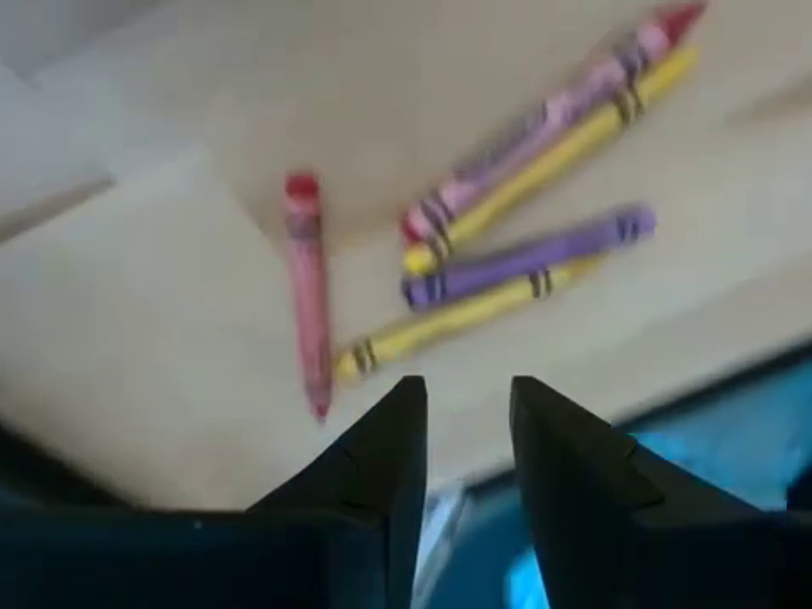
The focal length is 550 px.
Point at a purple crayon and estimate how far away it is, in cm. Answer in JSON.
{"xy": [614, 230], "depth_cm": 17.0}
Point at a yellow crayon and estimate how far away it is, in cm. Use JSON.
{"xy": [603, 126], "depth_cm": 14.4}
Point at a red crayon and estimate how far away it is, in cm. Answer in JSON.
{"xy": [303, 186], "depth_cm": 14.0}
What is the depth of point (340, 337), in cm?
17.6
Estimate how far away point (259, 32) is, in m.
0.12
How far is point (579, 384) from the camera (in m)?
0.22
